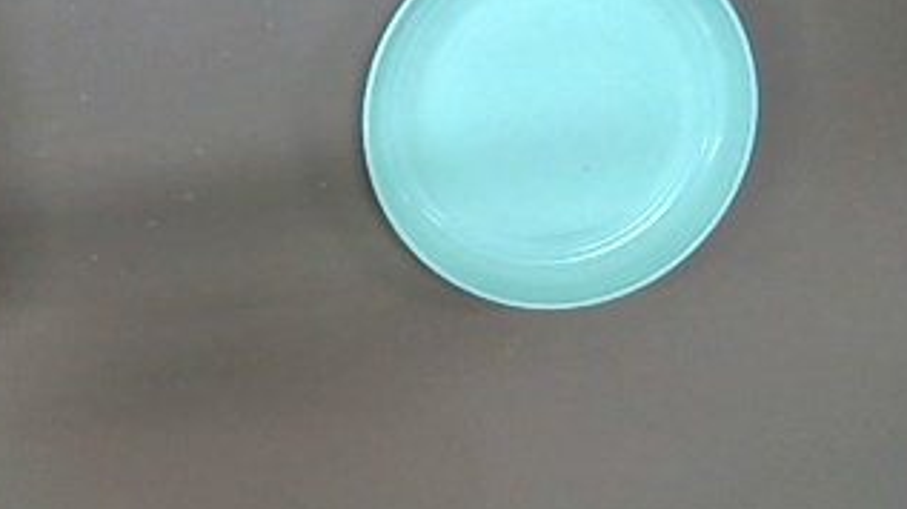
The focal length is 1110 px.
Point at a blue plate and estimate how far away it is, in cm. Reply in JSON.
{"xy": [562, 75], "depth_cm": 56.7}
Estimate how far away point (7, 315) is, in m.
0.590
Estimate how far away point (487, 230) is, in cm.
58.3
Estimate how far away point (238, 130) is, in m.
0.573
